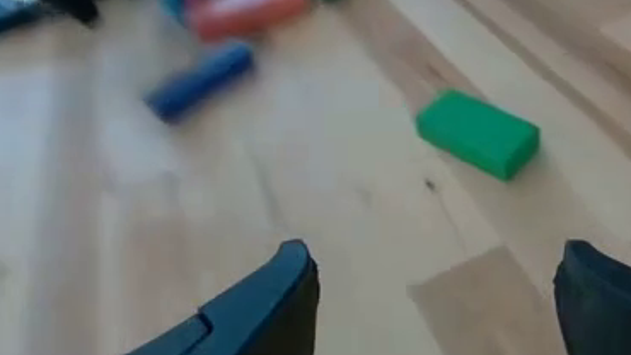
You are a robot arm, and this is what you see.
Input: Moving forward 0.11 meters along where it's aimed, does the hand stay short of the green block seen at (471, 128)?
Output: Yes.
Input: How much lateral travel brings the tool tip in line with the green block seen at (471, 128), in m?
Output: 0.034 meters right.
